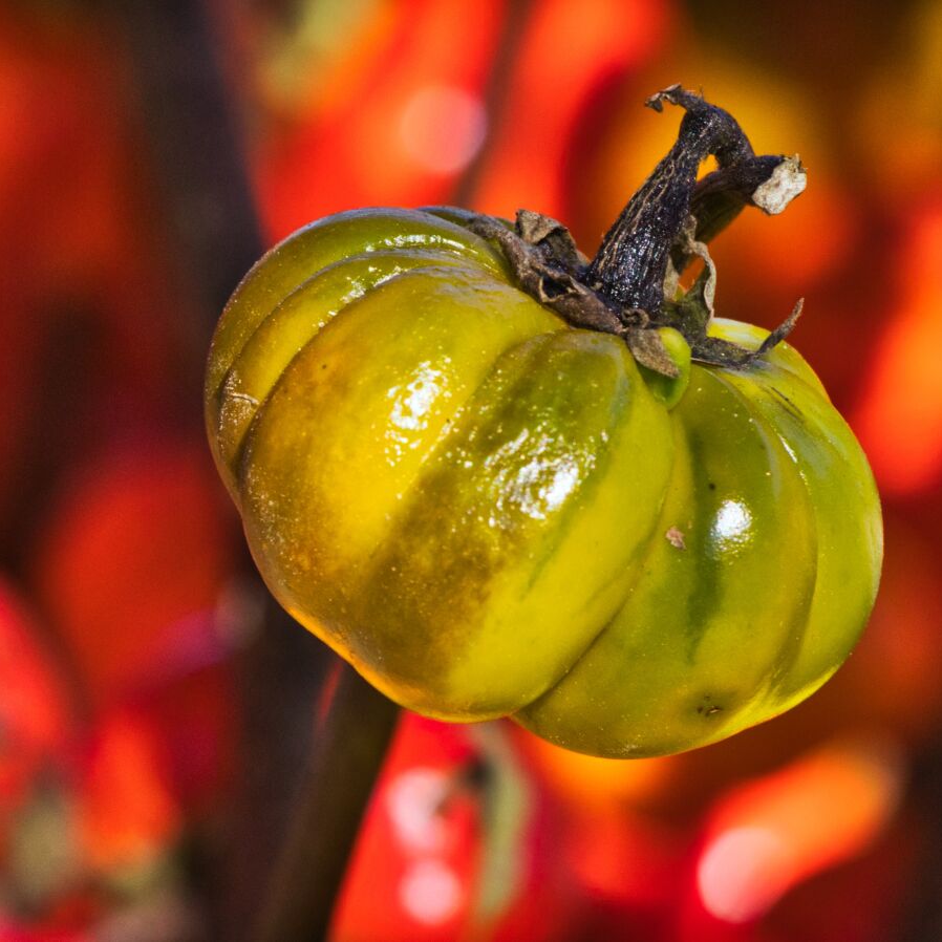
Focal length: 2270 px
> How much is the distance from the thin twig near [328, 813] to the fruit stem attachment near [654, 243]?
They're about 4.7 centimetres apart.
> wondering how long the green fruit near [533, 492] is
close to 4.4 centimetres
> How far is the thin twig near [328, 813] from where the picture was taken?
It's roughly 16.4 centimetres from the lens.
